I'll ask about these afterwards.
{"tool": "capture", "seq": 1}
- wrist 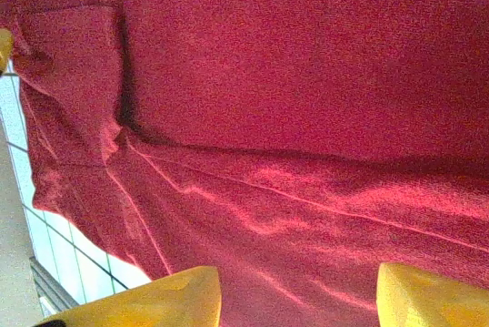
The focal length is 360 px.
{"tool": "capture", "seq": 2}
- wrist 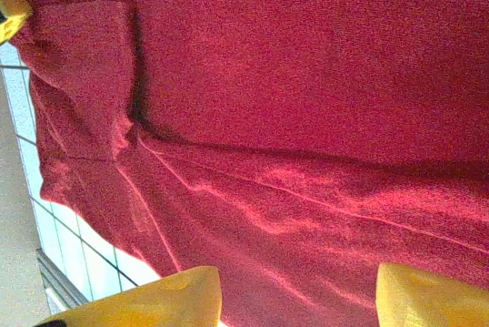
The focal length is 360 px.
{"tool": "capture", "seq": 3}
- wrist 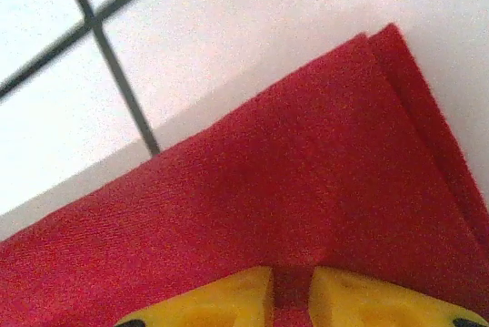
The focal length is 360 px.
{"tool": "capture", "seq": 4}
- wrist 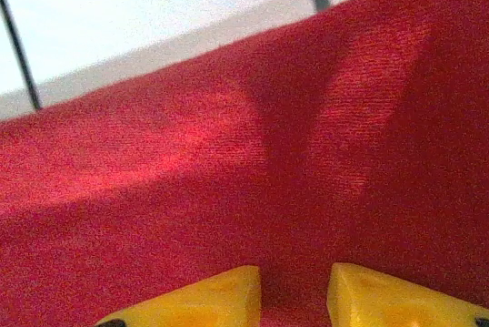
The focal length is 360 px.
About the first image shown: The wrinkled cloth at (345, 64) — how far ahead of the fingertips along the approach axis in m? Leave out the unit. 0.065
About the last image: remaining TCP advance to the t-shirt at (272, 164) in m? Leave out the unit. 0.012
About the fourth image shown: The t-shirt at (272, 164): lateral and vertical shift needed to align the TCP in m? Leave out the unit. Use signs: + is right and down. [-0.007, -0.028]
